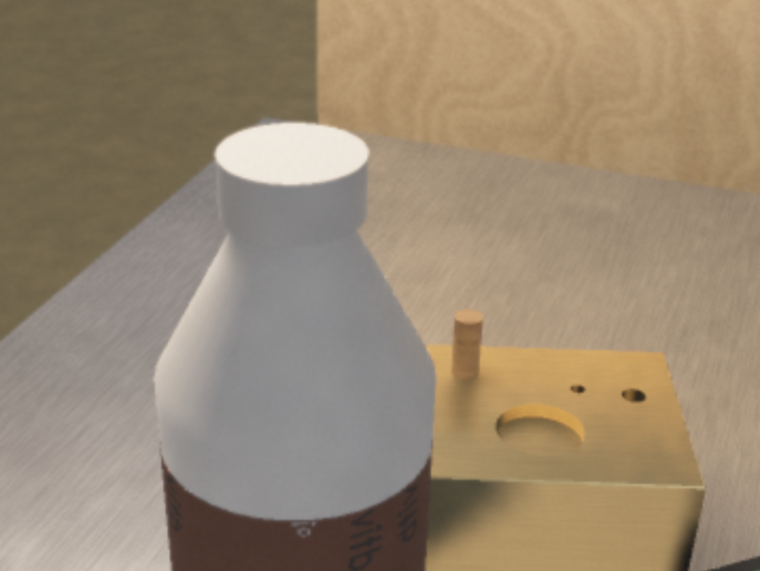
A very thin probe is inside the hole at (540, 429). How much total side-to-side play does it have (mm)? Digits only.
25
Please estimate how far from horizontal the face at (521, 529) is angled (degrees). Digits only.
90
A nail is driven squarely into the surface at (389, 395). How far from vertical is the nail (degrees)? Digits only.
62
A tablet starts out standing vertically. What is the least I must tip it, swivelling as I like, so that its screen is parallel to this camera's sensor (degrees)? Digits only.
29
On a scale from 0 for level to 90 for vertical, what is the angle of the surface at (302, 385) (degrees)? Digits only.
62
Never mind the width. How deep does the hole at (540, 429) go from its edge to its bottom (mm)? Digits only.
5
